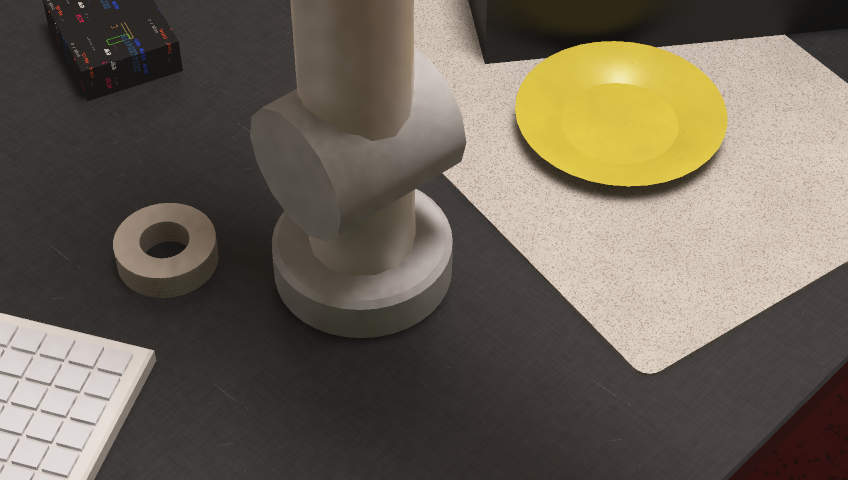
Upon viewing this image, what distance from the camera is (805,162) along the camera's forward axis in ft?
3.662

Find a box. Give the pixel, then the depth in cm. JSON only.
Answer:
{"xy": [113, 43], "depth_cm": 115.9}

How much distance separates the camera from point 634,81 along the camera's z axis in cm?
116.4

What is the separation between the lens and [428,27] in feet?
3.977

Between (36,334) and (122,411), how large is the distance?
0.262 ft

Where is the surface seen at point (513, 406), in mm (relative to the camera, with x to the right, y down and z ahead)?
(54, 100, 980)

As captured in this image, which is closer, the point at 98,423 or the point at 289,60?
the point at 98,423

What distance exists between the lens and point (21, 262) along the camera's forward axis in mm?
1058

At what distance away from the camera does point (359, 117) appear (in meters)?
0.906

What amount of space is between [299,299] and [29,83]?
1.003 feet

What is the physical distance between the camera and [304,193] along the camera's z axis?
3.099 feet

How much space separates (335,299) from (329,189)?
0.101 metres

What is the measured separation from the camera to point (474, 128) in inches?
44.84

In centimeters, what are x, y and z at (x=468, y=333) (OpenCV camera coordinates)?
(2.8, 5.8, 101.8)

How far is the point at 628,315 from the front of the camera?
3.361ft

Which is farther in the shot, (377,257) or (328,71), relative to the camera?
(377,257)

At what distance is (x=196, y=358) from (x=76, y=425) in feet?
0.295

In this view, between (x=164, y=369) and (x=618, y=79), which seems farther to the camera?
(x=618, y=79)
